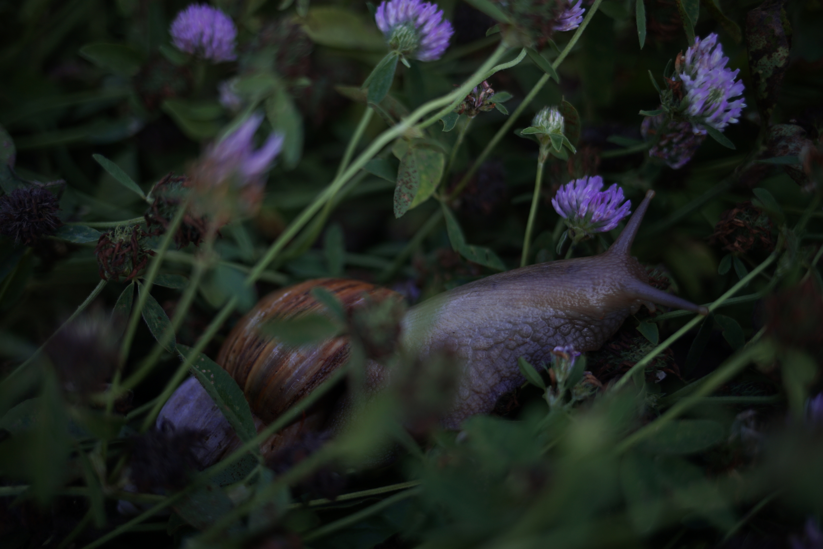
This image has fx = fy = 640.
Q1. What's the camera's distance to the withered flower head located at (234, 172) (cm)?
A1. 13 centimetres.

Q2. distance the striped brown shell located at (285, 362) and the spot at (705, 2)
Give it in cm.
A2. 17 centimetres.

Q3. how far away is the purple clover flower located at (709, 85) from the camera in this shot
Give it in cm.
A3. 18 centimetres.

